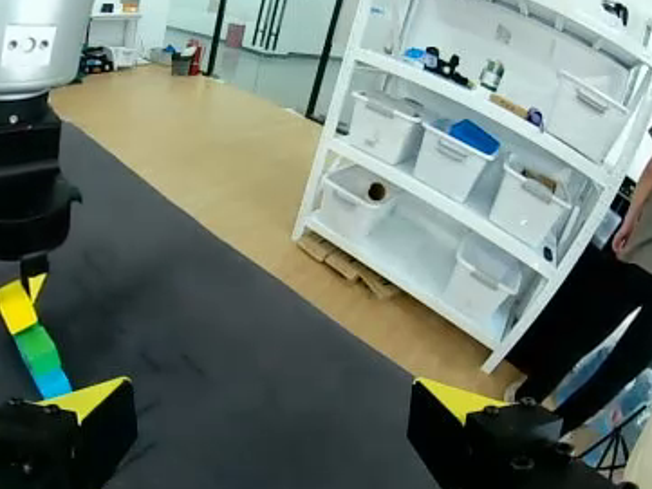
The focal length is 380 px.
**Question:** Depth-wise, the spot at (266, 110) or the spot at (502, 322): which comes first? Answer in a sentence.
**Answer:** Checking the spot at (266, 110) against the spot at (502, 322), the one with less depth is the spot at (502, 322).

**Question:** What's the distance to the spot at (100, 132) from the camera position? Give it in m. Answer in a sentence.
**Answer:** The estimated depth of the spot at (100, 132) from the camera is 2.28m.

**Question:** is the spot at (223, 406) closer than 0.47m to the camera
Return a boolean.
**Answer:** true

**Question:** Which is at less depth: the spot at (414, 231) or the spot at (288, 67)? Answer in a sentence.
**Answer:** Between the spot at (414, 231) and the spot at (288, 67), the one more in the foreground is the spot at (414, 231).

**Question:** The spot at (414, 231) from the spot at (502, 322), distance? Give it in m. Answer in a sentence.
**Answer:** The estimated distance from the spot at (502, 322) to the spot at (414, 231) is 0.67m.

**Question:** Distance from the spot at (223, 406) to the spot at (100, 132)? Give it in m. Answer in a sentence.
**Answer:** The distance of the spot at (100, 132) from the spot at (223, 406) is about 2.62m.

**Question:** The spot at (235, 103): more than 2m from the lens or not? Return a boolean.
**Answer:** true

